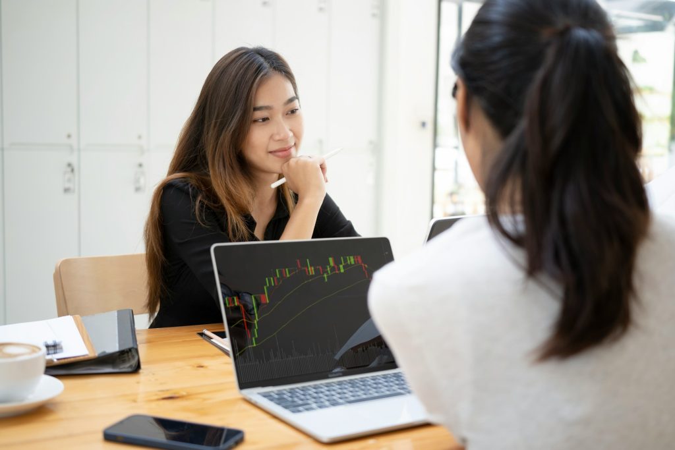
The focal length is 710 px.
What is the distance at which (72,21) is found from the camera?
11.3 ft

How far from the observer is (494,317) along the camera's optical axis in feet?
1.98

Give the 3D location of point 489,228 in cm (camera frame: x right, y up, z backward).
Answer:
(14, 0, -65)

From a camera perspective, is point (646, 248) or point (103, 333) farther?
point (103, 333)

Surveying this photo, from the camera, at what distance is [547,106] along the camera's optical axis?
24.4 inches

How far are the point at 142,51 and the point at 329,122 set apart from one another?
1.17 meters

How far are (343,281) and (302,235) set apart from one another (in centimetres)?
60

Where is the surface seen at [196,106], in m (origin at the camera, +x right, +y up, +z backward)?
(-0.36, 0.30, -1.82)

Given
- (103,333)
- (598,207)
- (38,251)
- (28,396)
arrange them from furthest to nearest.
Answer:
(38,251) → (103,333) → (28,396) → (598,207)

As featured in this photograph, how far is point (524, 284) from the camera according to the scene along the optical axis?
2.00ft

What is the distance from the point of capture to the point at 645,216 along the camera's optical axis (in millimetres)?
645

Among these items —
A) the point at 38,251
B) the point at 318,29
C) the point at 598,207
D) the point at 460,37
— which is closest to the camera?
the point at 598,207

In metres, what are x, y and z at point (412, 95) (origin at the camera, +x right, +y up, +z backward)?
(0.46, 0.80, -4.41)

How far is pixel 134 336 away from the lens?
119cm

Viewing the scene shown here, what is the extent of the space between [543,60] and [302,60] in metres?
3.56

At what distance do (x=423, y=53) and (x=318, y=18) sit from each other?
0.75m

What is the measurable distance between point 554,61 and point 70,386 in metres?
0.79

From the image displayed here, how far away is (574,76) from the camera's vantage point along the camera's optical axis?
0.62 meters

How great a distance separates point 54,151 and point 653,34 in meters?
3.84

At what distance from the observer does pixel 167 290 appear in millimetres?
1729

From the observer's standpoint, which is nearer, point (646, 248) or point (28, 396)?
point (646, 248)

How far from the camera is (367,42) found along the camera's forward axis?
14.2ft

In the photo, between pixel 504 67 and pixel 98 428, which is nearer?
pixel 504 67
